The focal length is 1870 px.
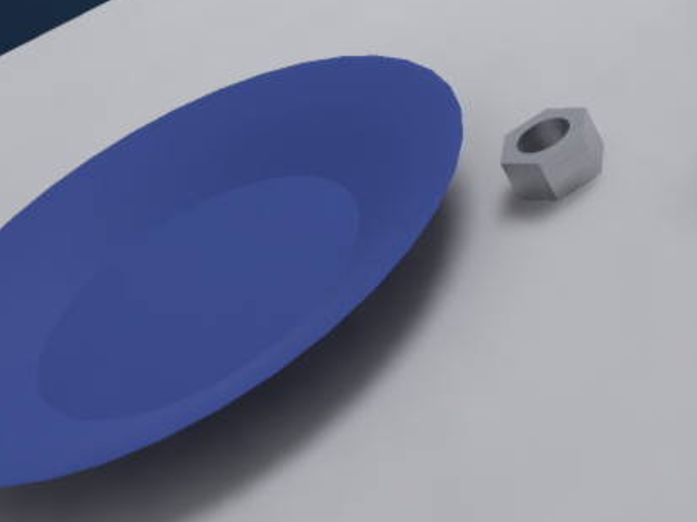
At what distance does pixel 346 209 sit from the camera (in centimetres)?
57.5

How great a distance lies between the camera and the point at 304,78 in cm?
63.0

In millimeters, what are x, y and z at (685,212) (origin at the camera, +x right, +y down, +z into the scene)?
(89, -13, 492)

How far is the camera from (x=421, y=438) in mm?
470

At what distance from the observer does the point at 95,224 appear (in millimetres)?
638

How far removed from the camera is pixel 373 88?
1.977 ft

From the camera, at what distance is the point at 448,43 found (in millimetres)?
645

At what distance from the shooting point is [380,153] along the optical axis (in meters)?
0.581

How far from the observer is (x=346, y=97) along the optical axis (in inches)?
24.07

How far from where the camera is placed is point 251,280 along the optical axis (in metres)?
0.568

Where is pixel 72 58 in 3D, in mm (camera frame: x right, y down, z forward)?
(-119, -88, 814)
